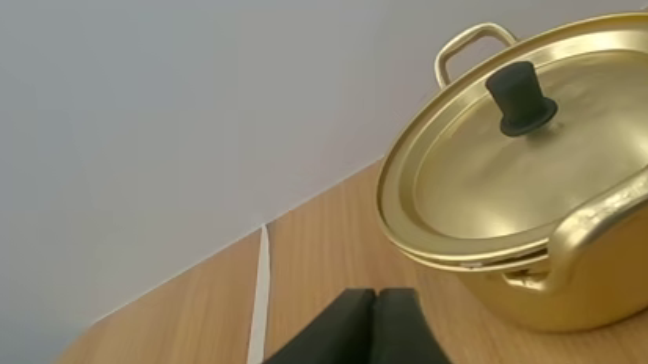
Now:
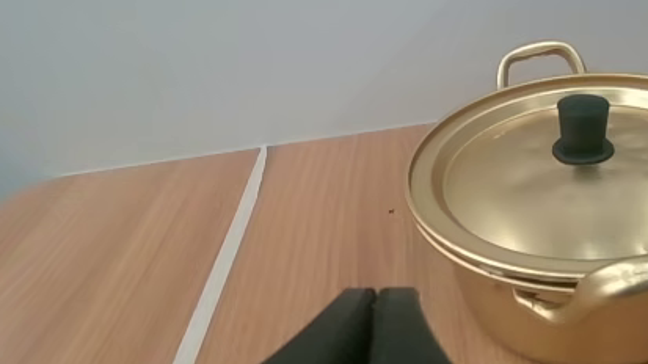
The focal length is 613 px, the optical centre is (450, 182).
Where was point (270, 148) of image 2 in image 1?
[269, 225]
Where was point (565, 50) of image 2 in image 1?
[491, 29]
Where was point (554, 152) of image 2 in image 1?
[503, 130]
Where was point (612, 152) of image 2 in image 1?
[556, 108]
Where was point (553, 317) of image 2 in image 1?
[544, 287]
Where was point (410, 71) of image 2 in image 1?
[367, 104]
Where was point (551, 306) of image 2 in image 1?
[541, 277]
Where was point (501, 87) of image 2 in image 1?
[443, 87]
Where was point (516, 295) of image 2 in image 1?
[507, 279]
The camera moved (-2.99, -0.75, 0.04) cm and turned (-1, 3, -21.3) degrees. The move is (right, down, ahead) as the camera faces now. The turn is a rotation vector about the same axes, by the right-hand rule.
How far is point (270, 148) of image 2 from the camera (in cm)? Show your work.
In image 1: (269, 225)
Lens distortion: small
With the camera's turn undone = (269, 225) rotated by (1, -3, 21.3) degrees = (233, 139)
Shift in x = 233 - 270 = -37 px
Pixels from centre = 233 - 450 = -217 px
Depth = (focal length · move right - pixels from centre · move ahead) / shift = (613 · (-2.99) - (-217) · 0.04) / (-37) = (-1832.87 - (-8.68)) / (-37) = -1824.19 / (-37) = 49.3 cm
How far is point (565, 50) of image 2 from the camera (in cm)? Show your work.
In image 1: (491, 29)
Lens distortion: small
With the camera's turn undone = (491, 29) rotated by (1, -3, 21.3) degrees = (514, 38)
Shift in x = 514 - 565 = -51 px
Pixels from centre = 514 - 450 = 64 px
Depth = (focal length · move right - pixels from centre · move ahead) / shift = (613 · (-2.99) - 64 · 0.04) / (-51) = (-1832.87 - 2.56) / (-51) = -1835.43 / (-51) = 36.0 cm
